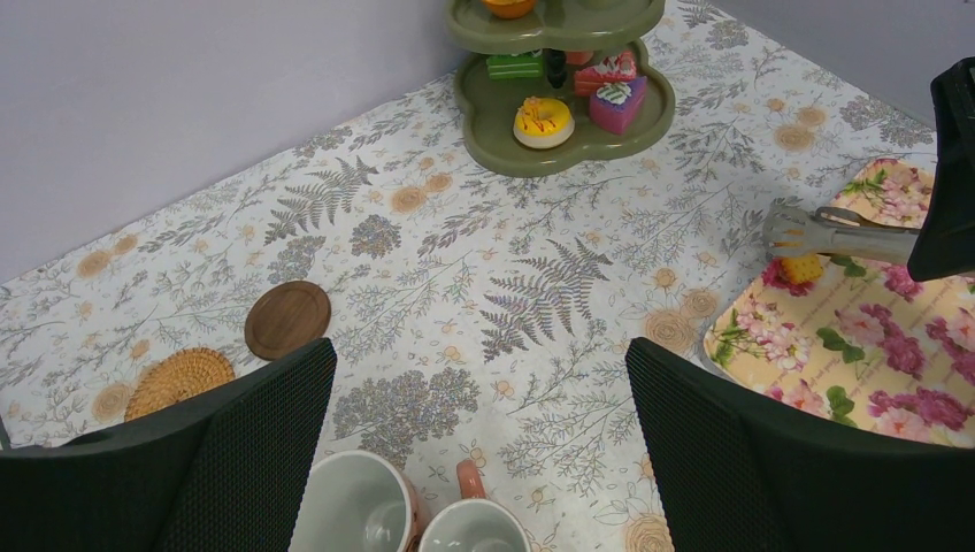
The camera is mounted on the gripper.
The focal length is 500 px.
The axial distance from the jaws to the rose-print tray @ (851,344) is one hundred thirty-eight millimetres.
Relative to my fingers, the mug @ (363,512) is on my left.
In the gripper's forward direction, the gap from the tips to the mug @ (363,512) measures twenty-two millimetres.
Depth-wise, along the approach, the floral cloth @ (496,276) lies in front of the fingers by two hundred thirty-nine millimetres.
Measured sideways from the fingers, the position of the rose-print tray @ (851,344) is two hundred ninety-nine millimetres right.
